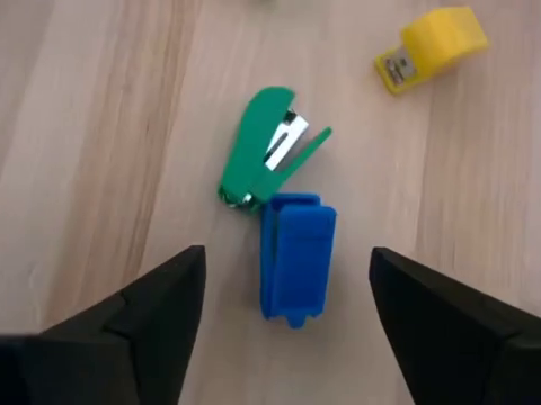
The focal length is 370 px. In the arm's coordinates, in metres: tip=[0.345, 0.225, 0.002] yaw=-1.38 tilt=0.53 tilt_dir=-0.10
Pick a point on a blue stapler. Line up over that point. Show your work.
Blue stapler: pixel (298, 221)
Where the gripper would land: (294, 265)
Offset right in the image ≈ -0.001 m
Offset up in the image ≈ 0.012 m
Image right, in the arm's axes = (cos(yaw), sin(yaw)) = (cos(-1.38), sin(-1.38)) = (0.190, -0.982)
Image up, in the arm's axes = (-sin(yaw), cos(yaw)) = (0.982, 0.190)
Move = offset right · image right + offset up · image up = -0.001 · (0.190, -0.982) + 0.012 · (0.982, 0.190) = (0.012, 0.003) m
New position = tip + move = (0.345, 0.225) + (0.012, 0.003) = (0.357, 0.228) m
Distance to move = √(0.012² + 0.003²) = 0.012 m
Lined up to begin with (within 0.02 m)? 0.012 < 0.02, so yes
